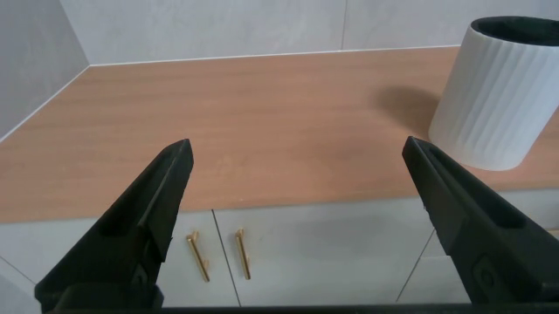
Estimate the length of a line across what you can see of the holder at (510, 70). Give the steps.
True size ≈ 24.0 cm
Opposite edges: (474, 166), (531, 17)
Apparent size = √((531 − 474)² + (166 − 17)²) = 160 px
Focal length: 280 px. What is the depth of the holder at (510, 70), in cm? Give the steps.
Depth = focal length × true size ÷ apparent size = 280 × 24.0 ÷ 160 = 42.0 cm
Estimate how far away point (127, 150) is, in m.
0.52
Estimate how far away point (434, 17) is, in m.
0.85
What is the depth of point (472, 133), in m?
0.44
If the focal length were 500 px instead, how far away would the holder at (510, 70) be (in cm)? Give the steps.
Depth = focal length × true size ÷ apparent size = 500 × 24.0 ÷ 160 = 75.0 cm
